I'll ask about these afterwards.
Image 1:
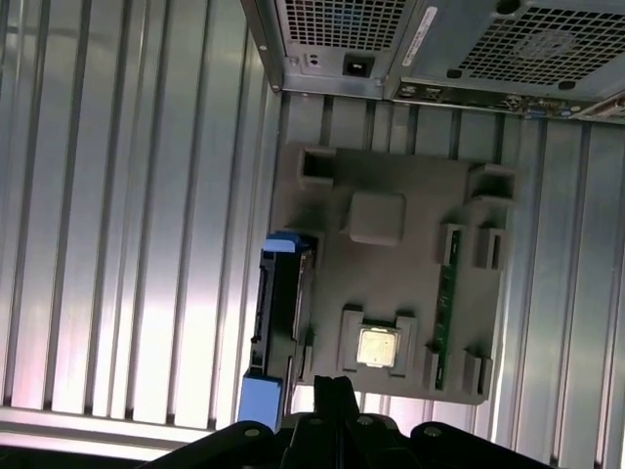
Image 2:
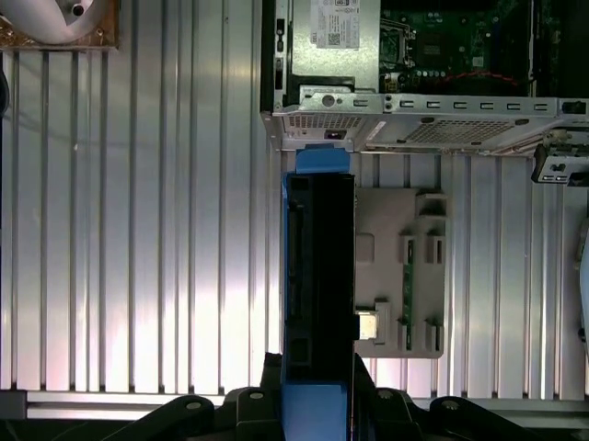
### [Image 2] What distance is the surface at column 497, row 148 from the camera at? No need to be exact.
Close to 41 cm.

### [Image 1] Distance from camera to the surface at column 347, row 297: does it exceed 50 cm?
nope

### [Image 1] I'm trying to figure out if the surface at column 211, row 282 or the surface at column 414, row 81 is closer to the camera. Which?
The surface at column 414, row 81 is closer.

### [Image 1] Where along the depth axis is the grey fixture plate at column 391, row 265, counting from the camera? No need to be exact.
That's 35 cm.

